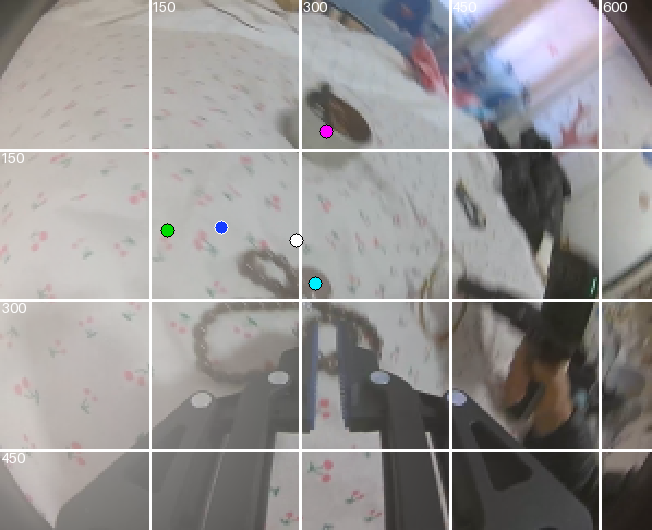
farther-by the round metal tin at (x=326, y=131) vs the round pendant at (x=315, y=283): 0.06 m
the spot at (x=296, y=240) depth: 0.18 m
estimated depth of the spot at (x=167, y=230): 0.13 m
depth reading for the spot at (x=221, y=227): 0.15 m
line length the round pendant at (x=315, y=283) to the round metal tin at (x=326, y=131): 0.16 m
